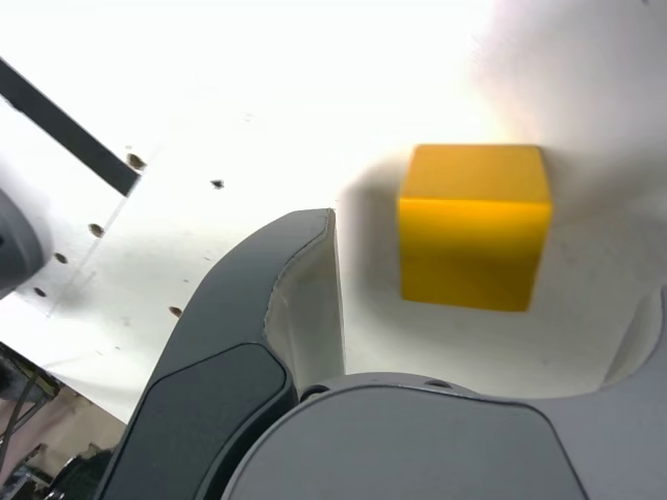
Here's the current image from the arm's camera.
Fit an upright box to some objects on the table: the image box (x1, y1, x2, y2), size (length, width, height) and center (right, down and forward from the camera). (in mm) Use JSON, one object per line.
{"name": "yellow cube", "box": [398, 145, 551, 311], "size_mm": [39, 36, 44], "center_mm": [45, -11, 133]}

